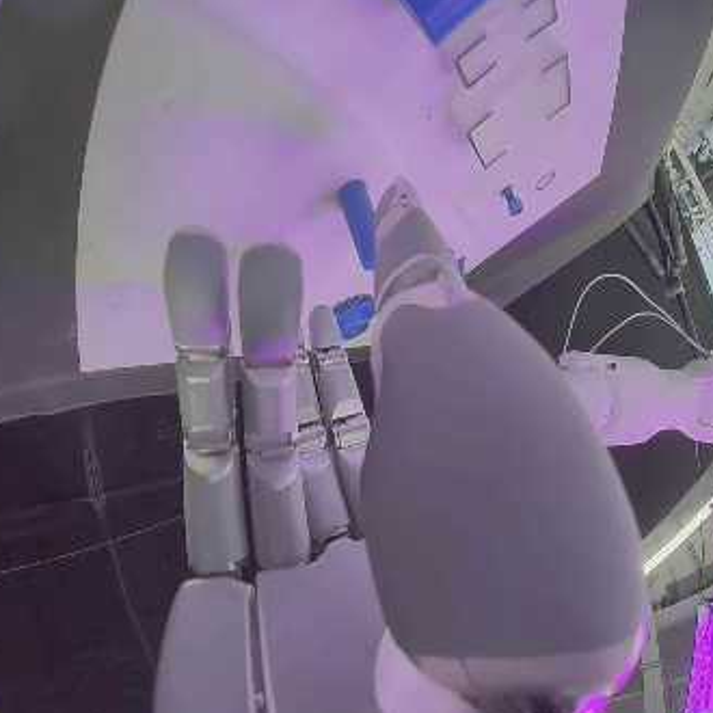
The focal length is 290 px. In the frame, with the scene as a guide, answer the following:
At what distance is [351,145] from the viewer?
142mm

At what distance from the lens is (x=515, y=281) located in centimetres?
53.6

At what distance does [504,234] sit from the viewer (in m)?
0.306

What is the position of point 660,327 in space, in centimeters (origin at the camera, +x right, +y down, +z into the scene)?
(75.2, -6.4, 46.7)

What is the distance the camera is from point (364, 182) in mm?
159

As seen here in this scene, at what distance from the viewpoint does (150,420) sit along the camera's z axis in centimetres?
68.4

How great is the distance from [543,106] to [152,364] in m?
0.344

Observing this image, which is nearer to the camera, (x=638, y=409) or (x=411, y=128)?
(x=411, y=128)

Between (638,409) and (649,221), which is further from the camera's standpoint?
(649,221)

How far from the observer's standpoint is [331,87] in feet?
0.362

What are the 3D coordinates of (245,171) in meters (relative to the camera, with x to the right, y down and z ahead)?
(-0.057, -0.072, 0.130)

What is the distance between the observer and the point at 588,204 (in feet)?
1.061

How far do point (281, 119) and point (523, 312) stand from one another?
0.748 meters

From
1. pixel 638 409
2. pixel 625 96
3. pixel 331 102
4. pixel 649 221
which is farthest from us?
pixel 649 221

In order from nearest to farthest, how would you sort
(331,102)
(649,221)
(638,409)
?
(331,102)
(638,409)
(649,221)

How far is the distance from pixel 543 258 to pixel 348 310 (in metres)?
0.419

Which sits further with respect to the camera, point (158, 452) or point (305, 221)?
point (158, 452)

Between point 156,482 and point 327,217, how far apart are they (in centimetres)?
79.3

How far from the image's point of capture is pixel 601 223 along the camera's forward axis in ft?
1.398

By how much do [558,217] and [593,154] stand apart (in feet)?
0.389

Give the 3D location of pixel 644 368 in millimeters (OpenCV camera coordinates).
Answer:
(419, 13, 289)

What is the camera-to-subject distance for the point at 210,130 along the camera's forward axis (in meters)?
0.105

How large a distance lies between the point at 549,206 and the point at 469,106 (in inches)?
9.36
